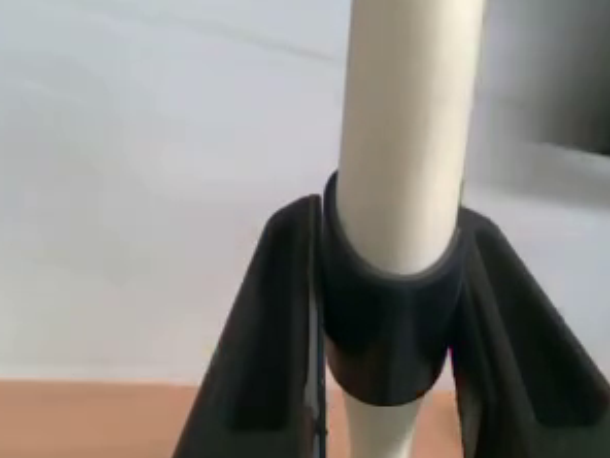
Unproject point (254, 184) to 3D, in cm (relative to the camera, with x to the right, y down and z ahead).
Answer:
(-4.9, -4.3, 66.6)

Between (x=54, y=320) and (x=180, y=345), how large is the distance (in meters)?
0.136

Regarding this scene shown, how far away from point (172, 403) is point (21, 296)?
192mm

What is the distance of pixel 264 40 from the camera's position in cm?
60.0

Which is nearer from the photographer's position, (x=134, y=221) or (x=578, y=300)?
(x=134, y=221)

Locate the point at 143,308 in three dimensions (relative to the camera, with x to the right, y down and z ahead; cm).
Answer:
(-16.8, 8.3, 69.9)

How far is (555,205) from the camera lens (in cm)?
80.8

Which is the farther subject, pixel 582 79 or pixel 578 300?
pixel 578 300

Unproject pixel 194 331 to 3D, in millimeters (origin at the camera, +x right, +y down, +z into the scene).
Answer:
(-121, 113, 735)

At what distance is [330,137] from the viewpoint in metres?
0.666

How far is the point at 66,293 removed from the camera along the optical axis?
0.664m

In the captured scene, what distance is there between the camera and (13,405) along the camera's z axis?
65.0cm

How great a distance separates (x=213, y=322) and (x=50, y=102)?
0.290m

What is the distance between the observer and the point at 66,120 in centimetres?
58.2

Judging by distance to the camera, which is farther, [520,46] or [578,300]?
[578,300]

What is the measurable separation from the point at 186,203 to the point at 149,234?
0.048 m

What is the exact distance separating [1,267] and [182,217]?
17.4 cm

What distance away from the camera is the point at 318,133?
2.167 feet

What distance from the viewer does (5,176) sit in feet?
1.936

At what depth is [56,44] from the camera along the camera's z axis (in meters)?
0.550

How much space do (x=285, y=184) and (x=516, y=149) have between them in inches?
10.68
